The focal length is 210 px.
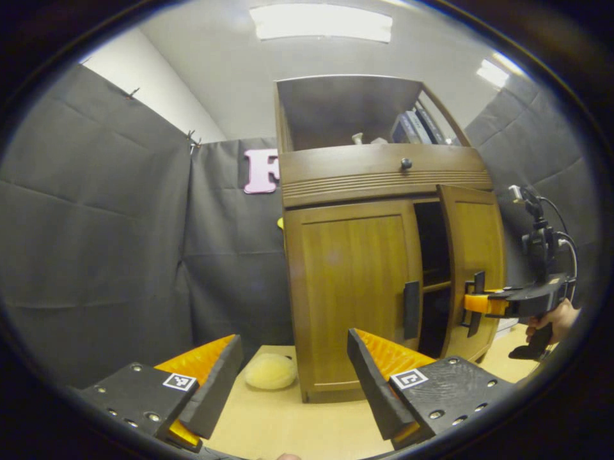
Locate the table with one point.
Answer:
(292, 421)

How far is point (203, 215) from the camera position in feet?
3.09

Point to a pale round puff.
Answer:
(269, 371)

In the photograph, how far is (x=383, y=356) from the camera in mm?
87

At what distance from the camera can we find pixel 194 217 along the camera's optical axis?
0.94m

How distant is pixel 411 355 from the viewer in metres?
0.08

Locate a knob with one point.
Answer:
(407, 163)

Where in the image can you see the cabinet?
(356, 287)

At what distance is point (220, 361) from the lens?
8.2 cm

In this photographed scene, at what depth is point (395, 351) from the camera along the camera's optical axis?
8.9 centimetres

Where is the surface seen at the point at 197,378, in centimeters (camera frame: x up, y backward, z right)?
(-7.9, -6.0, -4.9)

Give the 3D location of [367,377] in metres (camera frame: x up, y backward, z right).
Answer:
(-0.085, -0.075, 0.033)

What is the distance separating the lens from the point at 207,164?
1.00 metres

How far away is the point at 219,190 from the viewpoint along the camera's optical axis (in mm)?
968
